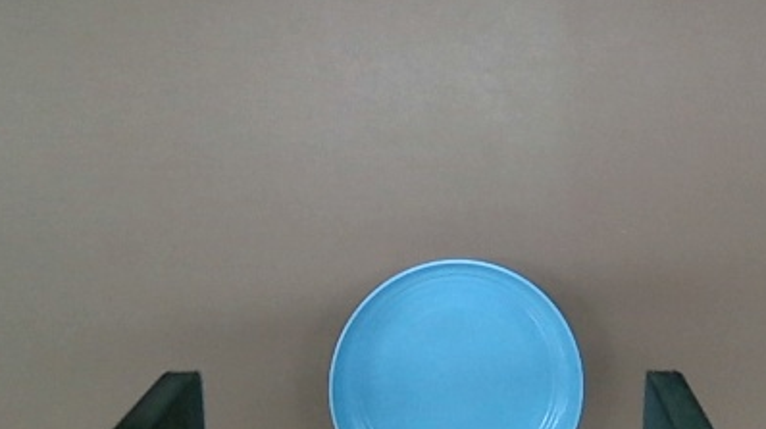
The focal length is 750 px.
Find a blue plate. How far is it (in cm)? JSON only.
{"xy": [457, 366], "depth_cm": 60.0}
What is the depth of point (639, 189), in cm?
61.9
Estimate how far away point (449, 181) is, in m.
0.613
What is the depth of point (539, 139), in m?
0.618
